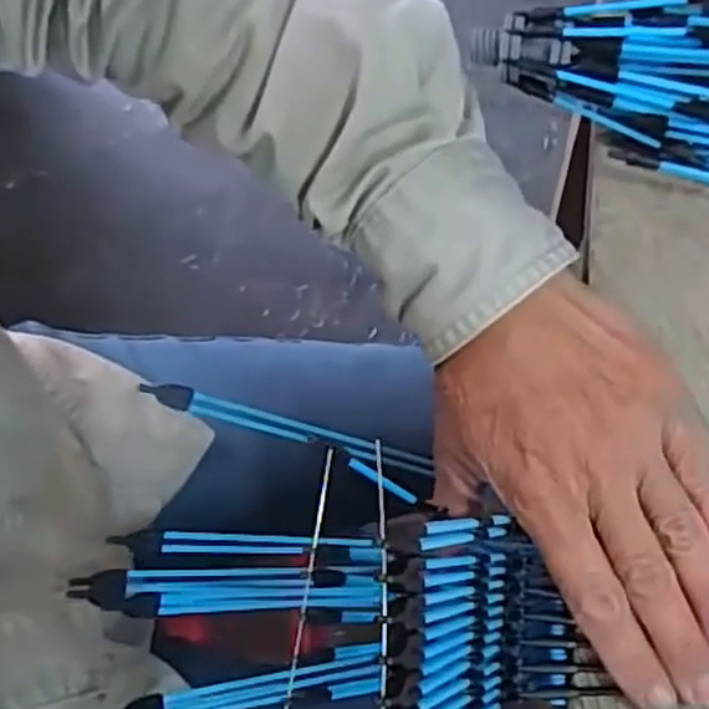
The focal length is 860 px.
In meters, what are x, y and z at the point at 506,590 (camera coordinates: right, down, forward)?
(0.054, 0.083, 0.292)

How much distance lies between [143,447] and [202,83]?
0.890 ft

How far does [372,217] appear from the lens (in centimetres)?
29.2

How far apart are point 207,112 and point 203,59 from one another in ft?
0.064

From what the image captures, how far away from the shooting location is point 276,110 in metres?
0.279

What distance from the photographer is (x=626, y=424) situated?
0.896 feet

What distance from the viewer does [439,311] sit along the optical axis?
0.948 ft

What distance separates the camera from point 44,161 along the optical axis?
1.230 m

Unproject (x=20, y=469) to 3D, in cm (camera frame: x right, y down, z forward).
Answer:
(-11.4, 4.1, 31.9)

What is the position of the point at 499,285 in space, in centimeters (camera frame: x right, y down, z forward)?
(5.0, -2.3, 28.2)

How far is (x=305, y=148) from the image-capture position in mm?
284

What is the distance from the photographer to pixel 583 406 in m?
0.276

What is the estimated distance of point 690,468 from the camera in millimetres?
282

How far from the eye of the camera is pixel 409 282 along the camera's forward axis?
0.293 meters

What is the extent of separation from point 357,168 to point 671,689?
7.97 inches
